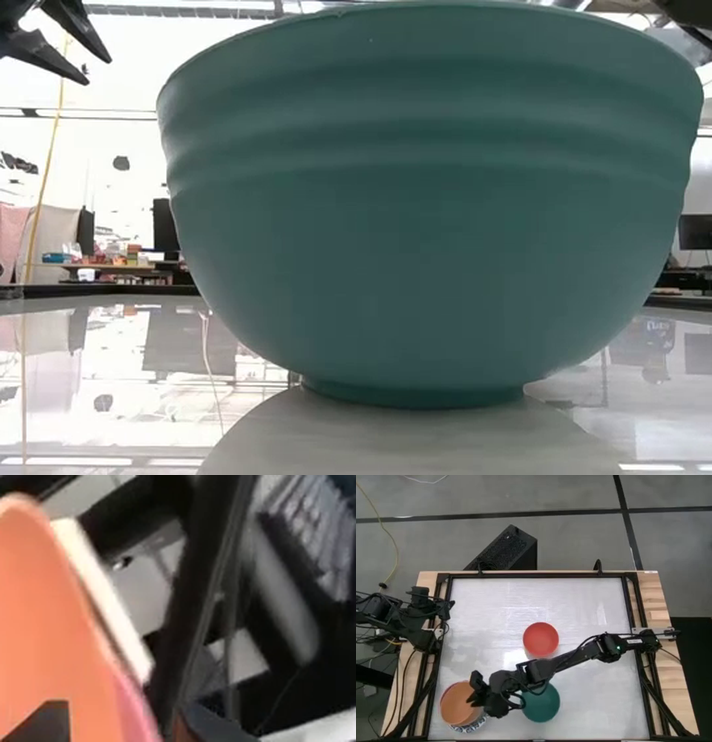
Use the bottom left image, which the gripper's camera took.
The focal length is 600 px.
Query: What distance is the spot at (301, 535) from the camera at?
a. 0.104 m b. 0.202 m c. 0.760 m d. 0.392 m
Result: c
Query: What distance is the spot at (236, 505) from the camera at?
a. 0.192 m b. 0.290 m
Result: b
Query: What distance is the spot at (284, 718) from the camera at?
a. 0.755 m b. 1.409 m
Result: a
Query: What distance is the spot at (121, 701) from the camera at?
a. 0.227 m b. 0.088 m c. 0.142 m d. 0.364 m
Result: a
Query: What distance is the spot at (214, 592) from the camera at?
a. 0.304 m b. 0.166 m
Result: a
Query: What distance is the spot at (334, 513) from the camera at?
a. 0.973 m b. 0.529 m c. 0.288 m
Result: a
